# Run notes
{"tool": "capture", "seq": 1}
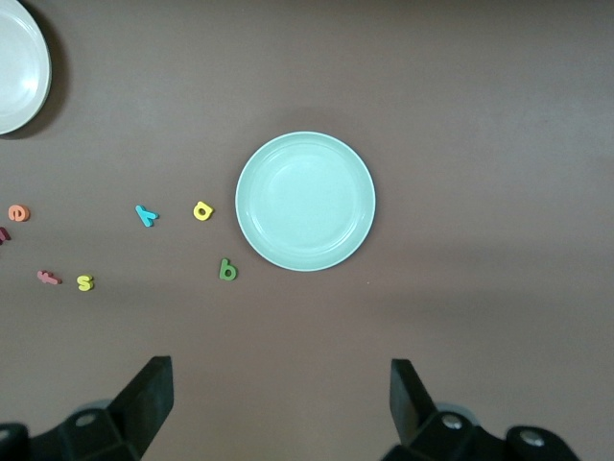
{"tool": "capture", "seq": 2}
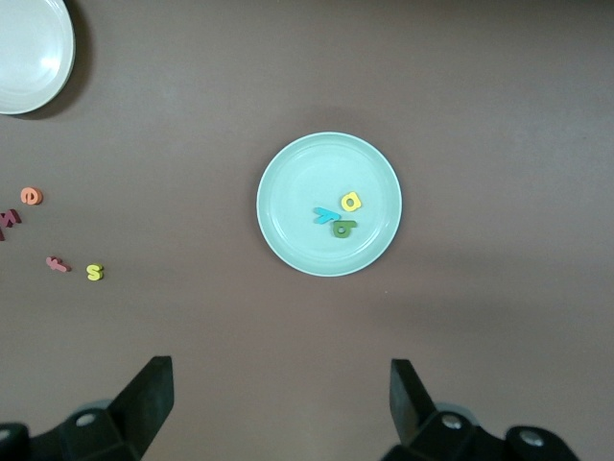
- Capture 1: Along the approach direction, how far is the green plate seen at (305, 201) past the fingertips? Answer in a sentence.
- Only counting the approach direction, the green plate seen at (305, 201) is forward of the fingertip plane by 0.391 m.
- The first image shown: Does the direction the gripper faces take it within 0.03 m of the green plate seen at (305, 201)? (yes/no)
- no
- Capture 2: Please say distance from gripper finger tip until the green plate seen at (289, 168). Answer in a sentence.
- Measured at the fingertips, my distance to the green plate seen at (289, 168) is 0.383 m.
